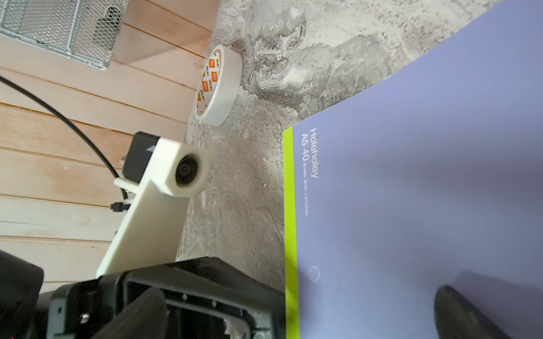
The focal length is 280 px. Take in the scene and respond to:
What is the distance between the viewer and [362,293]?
0.12 m

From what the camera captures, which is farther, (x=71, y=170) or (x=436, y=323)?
(x=71, y=170)

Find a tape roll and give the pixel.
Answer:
(218, 88)

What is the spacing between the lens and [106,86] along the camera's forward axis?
524mm

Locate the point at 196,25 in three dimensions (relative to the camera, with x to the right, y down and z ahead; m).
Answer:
(-0.146, -0.268, 0.556)

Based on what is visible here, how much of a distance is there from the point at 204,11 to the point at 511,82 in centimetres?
58.3

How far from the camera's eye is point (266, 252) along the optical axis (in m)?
0.21

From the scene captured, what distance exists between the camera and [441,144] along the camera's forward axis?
0.10 m

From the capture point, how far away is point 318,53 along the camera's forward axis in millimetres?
197

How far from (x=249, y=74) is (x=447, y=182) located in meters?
0.25

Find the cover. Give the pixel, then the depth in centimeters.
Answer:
[482, 158], 9.0 centimeters

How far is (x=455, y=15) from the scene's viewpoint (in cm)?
10.9

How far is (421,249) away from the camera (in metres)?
0.10

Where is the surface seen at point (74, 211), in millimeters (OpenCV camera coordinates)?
(-341, 66, 544)

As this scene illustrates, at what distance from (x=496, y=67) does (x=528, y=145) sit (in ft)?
0.10

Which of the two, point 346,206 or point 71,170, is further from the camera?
point 71,170

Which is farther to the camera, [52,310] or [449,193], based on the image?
[52,310]

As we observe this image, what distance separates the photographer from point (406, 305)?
10.6 centimetres

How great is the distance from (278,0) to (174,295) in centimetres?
26.1
